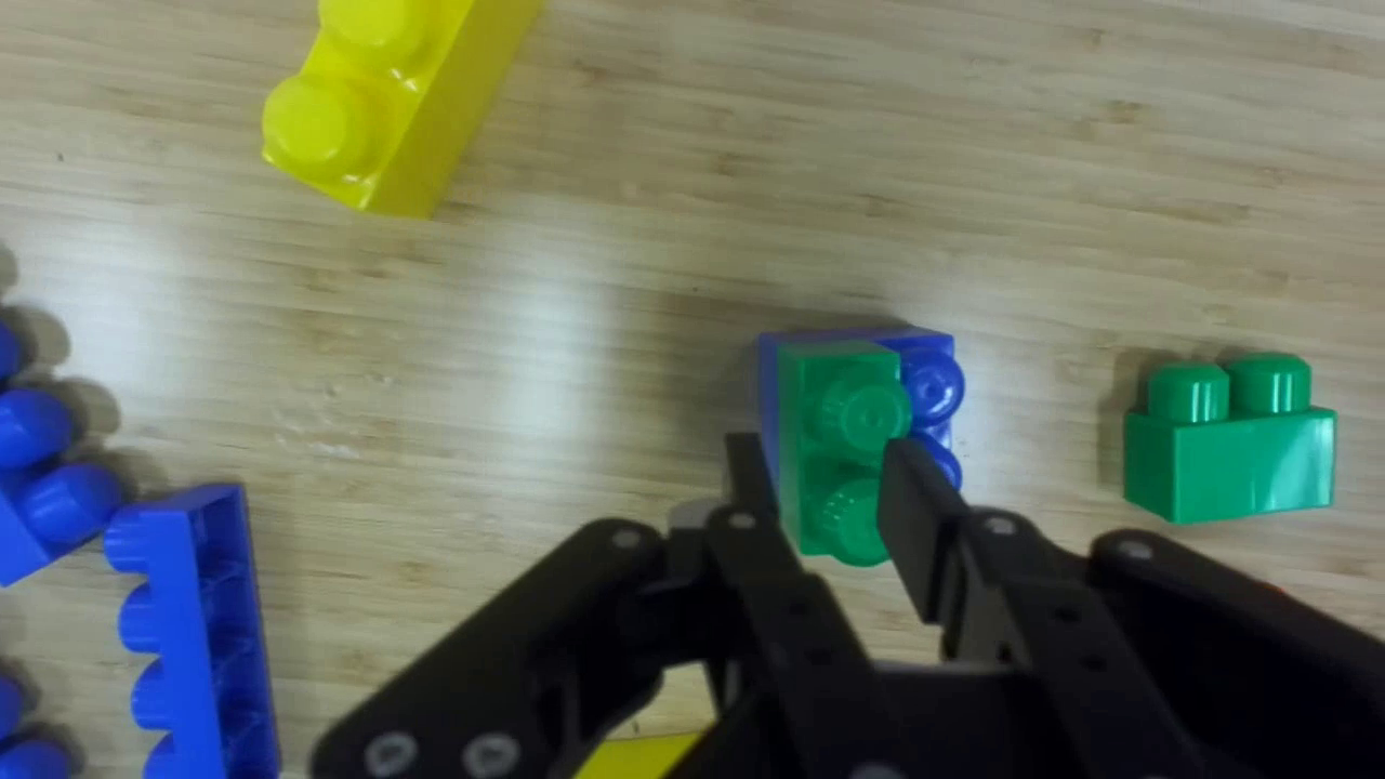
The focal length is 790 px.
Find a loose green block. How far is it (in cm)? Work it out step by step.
Pixel: (1229, 466)
Endpoints: (1221, 365), (1237, 518)
Size in the image = sqrt((1237 - 1221)^2 + (518 - 365)^2) = 154 px
Actual size: about 6.0 cm
Depth = focal length * actual size / size in the image = 790 * 6.0 / 154 = 30.8 cm
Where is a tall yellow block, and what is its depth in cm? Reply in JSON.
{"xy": [456, 109], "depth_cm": 25.4}
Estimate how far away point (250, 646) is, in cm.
31.2
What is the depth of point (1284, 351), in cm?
32.6
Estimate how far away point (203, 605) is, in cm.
29.0
